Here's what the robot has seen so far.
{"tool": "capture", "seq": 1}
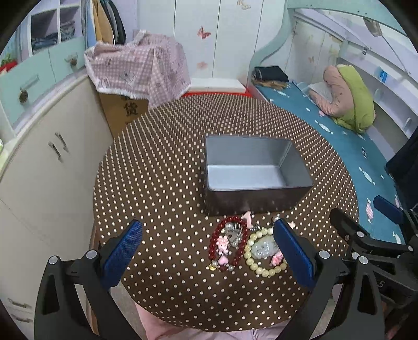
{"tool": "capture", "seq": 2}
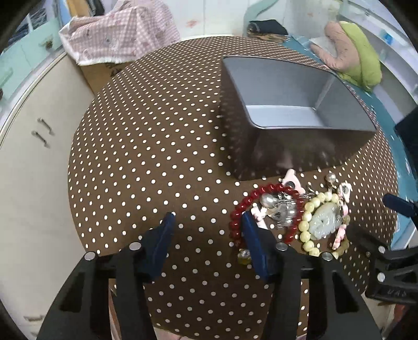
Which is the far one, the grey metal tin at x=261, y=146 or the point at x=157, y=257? the grey metal tin at x=261, y=146
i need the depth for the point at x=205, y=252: 11.7cm
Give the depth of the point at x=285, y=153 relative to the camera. 10.5cm
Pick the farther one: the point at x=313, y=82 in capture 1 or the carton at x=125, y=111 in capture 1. the point at x=313, y=82 in capture 1
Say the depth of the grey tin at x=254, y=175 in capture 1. 27.5cm
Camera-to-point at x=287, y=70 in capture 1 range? 139.1cm
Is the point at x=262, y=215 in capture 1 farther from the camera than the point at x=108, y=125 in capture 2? yes
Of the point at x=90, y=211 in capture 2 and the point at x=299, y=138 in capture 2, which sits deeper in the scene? the point at x=90, y=211 in capture 2
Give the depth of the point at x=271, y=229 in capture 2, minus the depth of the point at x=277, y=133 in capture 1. -23.9cm
